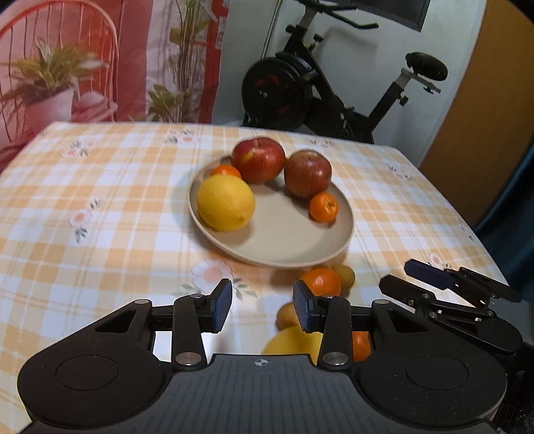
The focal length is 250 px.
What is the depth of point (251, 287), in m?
0.228
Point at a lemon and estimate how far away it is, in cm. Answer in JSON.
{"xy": [225, 199], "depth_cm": 23.1}
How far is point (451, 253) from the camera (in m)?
0.318
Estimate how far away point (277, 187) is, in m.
0.335
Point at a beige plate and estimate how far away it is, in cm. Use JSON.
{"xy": [280, 237], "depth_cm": 27.4}
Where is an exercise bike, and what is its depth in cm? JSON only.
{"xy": [277, 89], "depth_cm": 122.5}
